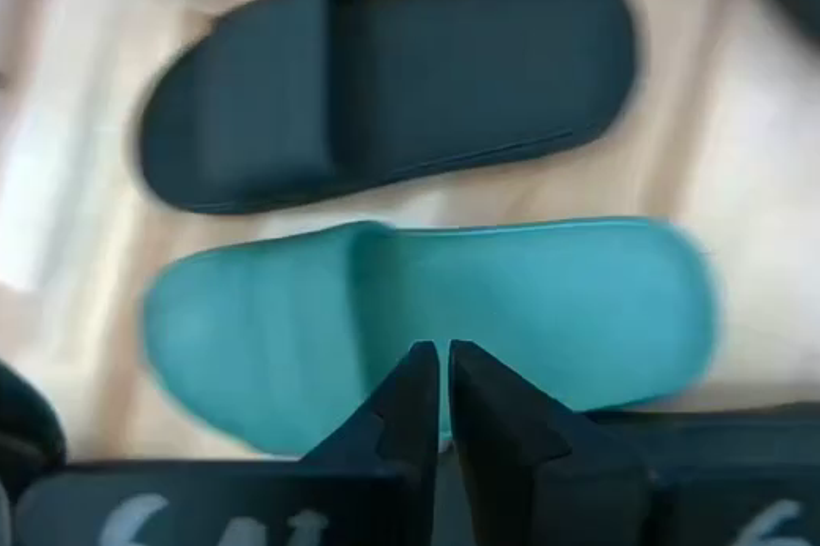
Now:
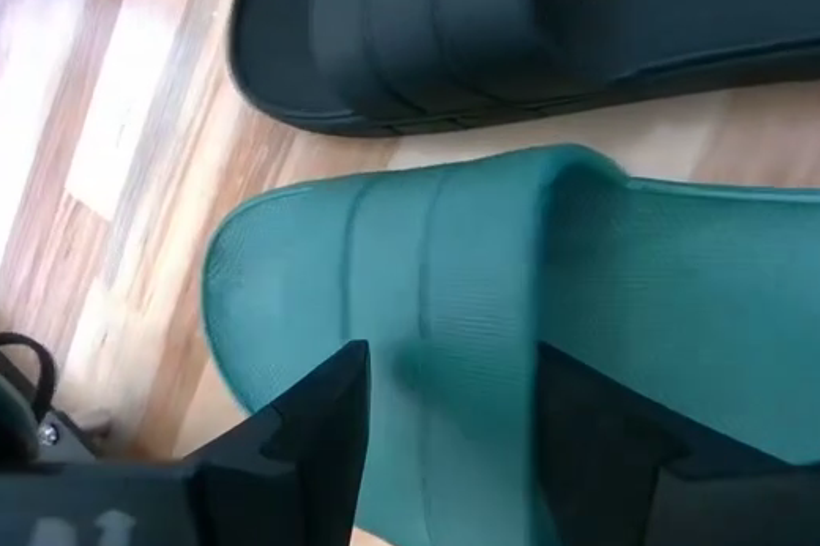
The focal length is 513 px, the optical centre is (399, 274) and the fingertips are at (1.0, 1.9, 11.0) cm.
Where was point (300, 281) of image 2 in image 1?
[221, 318]
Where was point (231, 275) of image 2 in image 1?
[164, 322]
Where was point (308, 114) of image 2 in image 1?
[205, 205]
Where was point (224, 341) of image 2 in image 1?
[166, 368]
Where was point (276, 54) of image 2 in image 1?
[176, 169]
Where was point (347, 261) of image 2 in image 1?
[252, 300]
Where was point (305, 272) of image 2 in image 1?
[223, 311]
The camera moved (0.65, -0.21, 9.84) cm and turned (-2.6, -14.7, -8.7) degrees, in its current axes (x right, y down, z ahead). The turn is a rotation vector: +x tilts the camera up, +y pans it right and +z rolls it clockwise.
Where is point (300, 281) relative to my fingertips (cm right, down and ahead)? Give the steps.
Same point in image 1: (221, 318)
Lens distortion: small
Corrected for the turn = (221, 318) rotated by (2.6, 14.7, 8.7) degrees = (356, 277)
Shift in x = 356 - 300 = 56 px
Pixels from centre = 356 - 399 = -43 px
Depth = (focal length · move right - pixels from centre · move ahead) / shift = (513 · 0.65 - (-43) · 9.84) / 56 = (333.45 - (-423.12)) / 56 = 756.57 / 56 = 13.5 cm
Right of the camera = (x - centre x) · depth / focal length = (300 - 399) · 13.5 / 513 = -2.6 cm
Down from the camera = (y - centre y) · depth / focal length = (281 - 274) · 13.5 / 513 = 0.2 cm
From the fingertips = (right, down, depth) - fingertips = (-2.6, 0.2, 13.5) - (1.0, 1.9, 11.0) = (-3.6, -1.7, 2.5) cm
Between the fingers? no
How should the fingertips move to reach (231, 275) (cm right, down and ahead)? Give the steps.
Same point in image 1: (164, 322)
Lens distortion: small
Corrected for the turn = (164, 322) rotated by (2.6, 14.7, 8.7) degrees = (307, 272)
Shift in x = 307 - 231 = 76 px
Pixels from centre = 307 - 399 = -92 px
Depth = (focal length · move right - pixels from centre · move ahead) / shift = (513 · 0.65 - (-92) · 9.84) / 76 = (333.45 - (-905.28)) / 76 = 1238.73 / 76 = 16.3 cm
Right of the camera = (x - centre x) · depth / focal length = (231 - 399) · 16.3 / 513 = -5.3 cm
Down from the camera = (y - centre y) · depth / focal length = (275 - 274) · 16.3 / 513 = 0.0 cm
From the fingertips = (right, down, depth) - fingertips = (-5.3, 0.0, 16.3) - (1.0, 1.9, 11.0) = (-6.3, -1.9, 5.3) cm
Between the fingers? no
